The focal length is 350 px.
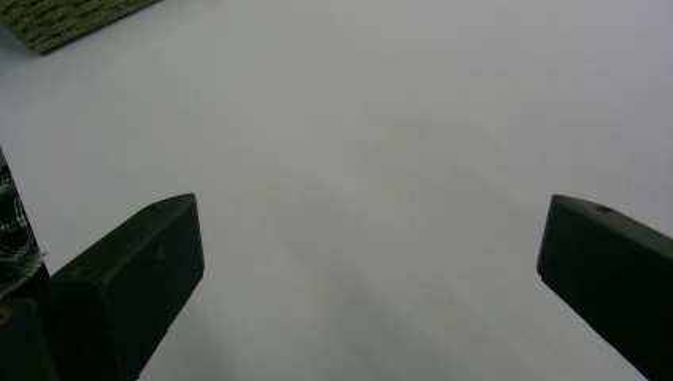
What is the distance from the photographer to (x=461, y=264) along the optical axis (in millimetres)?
185

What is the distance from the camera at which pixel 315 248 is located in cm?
19.7

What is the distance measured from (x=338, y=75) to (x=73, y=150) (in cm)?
20.6

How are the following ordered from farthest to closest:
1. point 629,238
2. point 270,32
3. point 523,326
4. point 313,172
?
point 270,32 → point 313,172 → point 523,326 → point 629,238

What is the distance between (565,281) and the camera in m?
0.08

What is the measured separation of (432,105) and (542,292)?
0.14 meters

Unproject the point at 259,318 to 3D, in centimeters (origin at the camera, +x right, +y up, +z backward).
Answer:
(-4.0, -6.7, -18.0)

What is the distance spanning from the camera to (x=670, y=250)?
0.06 meters

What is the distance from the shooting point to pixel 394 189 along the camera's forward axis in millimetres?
212

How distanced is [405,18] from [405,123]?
12.0 centimetres

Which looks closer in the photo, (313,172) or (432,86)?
(313,172)

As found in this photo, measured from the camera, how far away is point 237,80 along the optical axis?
10.90 inches

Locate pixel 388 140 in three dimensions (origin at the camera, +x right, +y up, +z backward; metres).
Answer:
(0.035, 0.033, -0.232)

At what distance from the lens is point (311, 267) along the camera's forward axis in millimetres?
192

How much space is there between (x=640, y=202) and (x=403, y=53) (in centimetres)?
18.5

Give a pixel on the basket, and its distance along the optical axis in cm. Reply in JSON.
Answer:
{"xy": [64, 19], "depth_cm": 30.9}

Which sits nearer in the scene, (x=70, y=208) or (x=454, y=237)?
(x=454, y=237)

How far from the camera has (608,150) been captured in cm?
21.3
